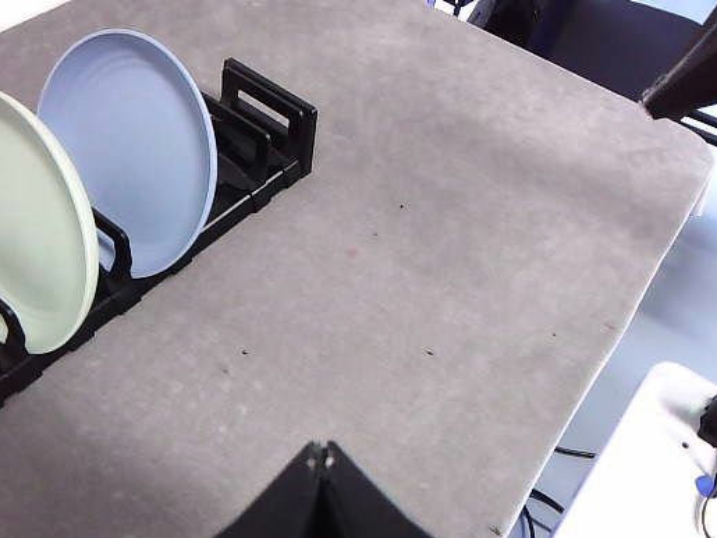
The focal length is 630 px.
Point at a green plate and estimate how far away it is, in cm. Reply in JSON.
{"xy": [3, 215], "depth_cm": 49.0}
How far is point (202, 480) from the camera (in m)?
0.472
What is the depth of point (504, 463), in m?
0.509
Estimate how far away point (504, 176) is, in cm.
71.4
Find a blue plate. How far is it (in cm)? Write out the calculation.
Pixel: (137, 147)
Opposite edges: (82, 38), (197, 237)
Span in the image = √((197 - 82)² + (237 - 38)²) = 230 px
Physical span ≈ 18.4 cm
Depth = focal length × physical span / span in the image = 630 × 18.4 / 230 = 50.4 cm
